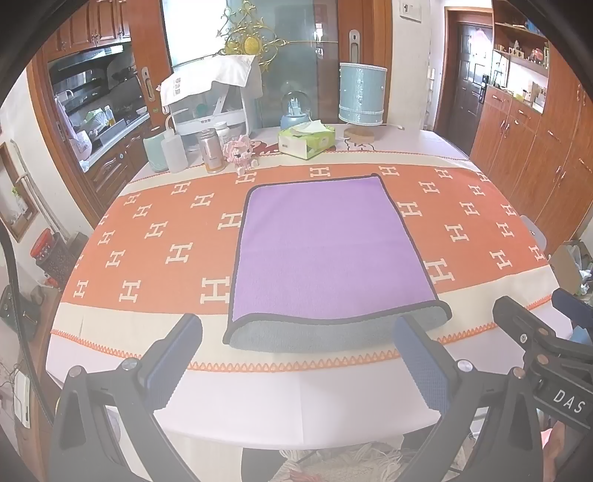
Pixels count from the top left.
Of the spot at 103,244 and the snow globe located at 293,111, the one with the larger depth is the snow globe located at 293,111.
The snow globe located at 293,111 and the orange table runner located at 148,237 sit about 542 mm from each other.
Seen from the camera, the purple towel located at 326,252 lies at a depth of 347 mm.
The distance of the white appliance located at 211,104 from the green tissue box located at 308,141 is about 359 mm.
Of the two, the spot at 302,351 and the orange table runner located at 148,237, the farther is the orange table runner located at 148,237.
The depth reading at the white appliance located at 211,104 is 575 mm.
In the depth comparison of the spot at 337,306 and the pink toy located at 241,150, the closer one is the spot at 337,306.
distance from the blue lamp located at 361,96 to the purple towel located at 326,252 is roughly 468 mm
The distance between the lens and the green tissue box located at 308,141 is 508 mm.
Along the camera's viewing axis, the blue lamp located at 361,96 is 498 mm out.
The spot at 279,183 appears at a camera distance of 468 mm.
